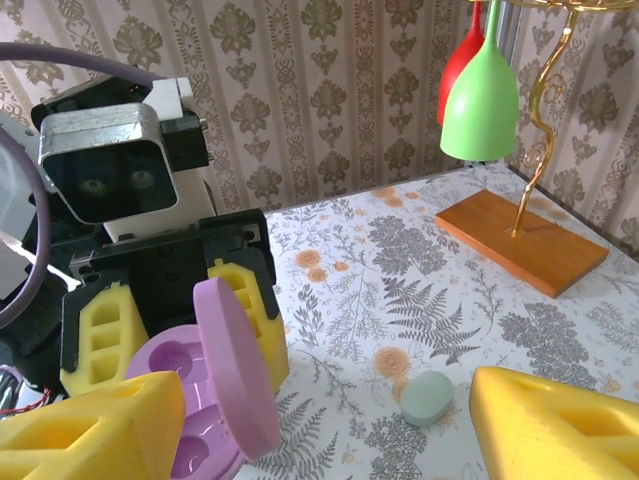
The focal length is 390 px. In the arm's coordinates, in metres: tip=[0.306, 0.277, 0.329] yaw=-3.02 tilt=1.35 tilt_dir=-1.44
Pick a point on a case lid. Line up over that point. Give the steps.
Case lid: at (235, 371)
Where the gripper would land: below the image
Offset right in the image ≈ -0.027 m
Offset up in the image ≈ 0.012 m
Image right, in the arm's axes = (cos(yaw), sin(yaw)) = (cos(-3.02), sin(-3.02)) = (-0.993, -0.121)
Image up, in the arm's axes = (-sin(yaw), cos(yaw)) = (0.121, -0.993)
Move = offset right * image right + offset up * image up = -0.027 * (-0.993, -0.121) + 0.012 * (0.121, -0.993) = (0.028, -0.009) m
New position = tip + move = (0.306, 0.277) + (0.028, -0.009) = (0.334, 0.268) m
Length of the move = sqrt(0.028^2 + (-0.009)^2) = 0.029 m
Lined up to begin with (within 0.02 m)? 0.029 >= 0.02, so no
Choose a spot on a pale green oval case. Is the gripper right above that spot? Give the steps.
Pale green oval case: at (428, 397)
Where the gripper would land: below the image
Offset right in the image ≈ 0.087 m
Offset up in the image ≈ 0.158 m
Image right, in the arm's axes = (cos(yaw), sin(yaw)) = (cos(-3.02), sin(-3.02)) = (-0.993, -0.121)
Image up, in the arm's axes = (-sin(yaw), cos(yaw)) = (0.121, -0.993)
Move = offset right * image right + offset up * image up = 0.087 * (-0.993, -0.121) + 0.158 * (0.121, -0.993) = (-0.067, -0.167) m
New position = tip + move = (0.306, 0.277) + (-0.067, -0.167) = (0.239, 0.110) m
Length of the move = sqrt((-0.067)^2 + (-0.167)^2) = 0.180 m
Lined up (within 0.02 m)? 0.180 >= 0.02, so no
